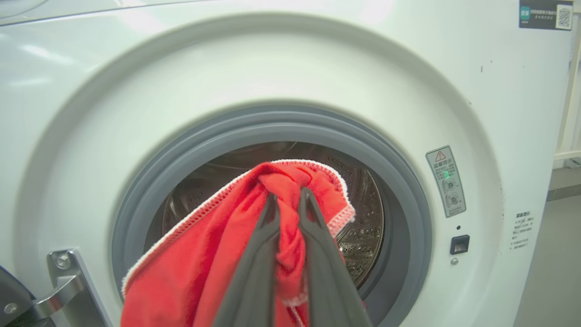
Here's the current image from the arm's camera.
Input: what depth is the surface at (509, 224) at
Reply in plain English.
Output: The z-distance from the camera to the surface at (509, 224) is 8.3 inches.
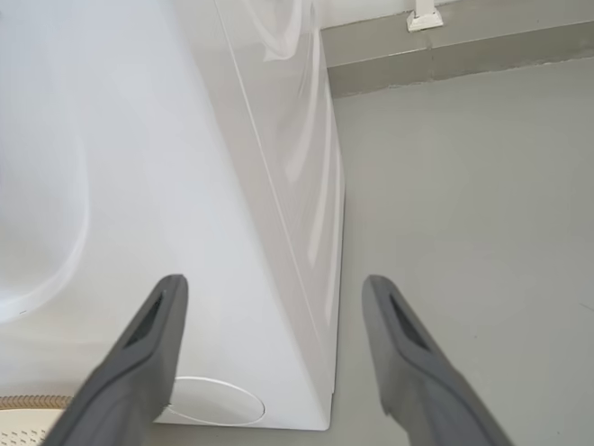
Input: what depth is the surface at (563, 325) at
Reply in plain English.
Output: The z-distance from the camera to the surface at (563, 325) is 18.6 inches.
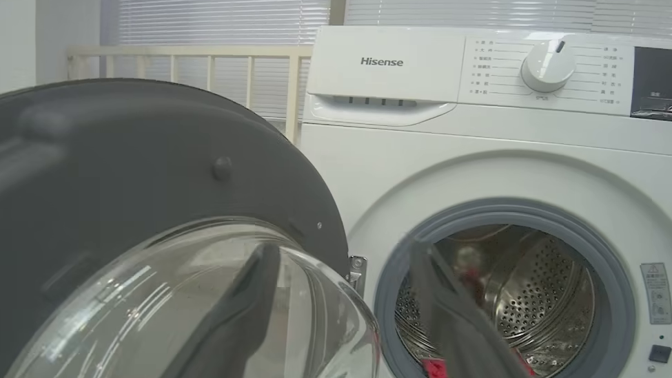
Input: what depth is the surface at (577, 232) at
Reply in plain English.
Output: The z-distance from the camera to the surface at (577, 232) is 15.6 inches.
